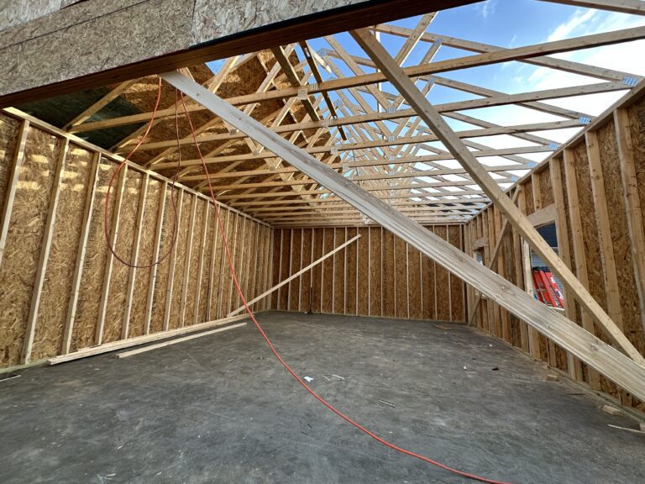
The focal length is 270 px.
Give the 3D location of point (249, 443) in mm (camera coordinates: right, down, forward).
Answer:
(-561, 1555, 2084)

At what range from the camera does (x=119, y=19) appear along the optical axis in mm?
1789

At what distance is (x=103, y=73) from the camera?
1.80 m

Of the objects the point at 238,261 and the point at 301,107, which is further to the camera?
the point at 238,261

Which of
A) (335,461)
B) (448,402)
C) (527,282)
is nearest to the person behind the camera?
(335,461)

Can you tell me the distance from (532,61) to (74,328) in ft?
24.8

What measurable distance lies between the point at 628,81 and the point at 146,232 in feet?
25.2

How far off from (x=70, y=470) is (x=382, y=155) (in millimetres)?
7737

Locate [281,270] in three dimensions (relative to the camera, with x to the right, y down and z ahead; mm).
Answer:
(-1679, 1160, 11117)

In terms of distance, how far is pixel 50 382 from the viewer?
316 cm

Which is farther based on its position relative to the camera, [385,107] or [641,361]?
[385,107]

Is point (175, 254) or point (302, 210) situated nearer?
point (175, 254)

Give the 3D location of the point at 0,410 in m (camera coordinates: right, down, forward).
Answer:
(-2.97, 1.56, 2.49)

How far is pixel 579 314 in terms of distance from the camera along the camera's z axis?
3627 mm

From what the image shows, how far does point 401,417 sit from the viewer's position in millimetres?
2562

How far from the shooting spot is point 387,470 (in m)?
1.83

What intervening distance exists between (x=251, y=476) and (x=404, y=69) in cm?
390

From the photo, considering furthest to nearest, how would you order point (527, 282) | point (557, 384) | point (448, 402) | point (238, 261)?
1. point (238, 261)
2. point (527, 282)
3. point (557, 384)
4. point (448, 402)

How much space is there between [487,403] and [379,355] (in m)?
1.94

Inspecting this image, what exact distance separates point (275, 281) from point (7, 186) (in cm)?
825

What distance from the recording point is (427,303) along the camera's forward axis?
948 centimetres

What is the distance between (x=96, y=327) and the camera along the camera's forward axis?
15.5 feet

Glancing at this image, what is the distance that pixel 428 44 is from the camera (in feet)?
13.3
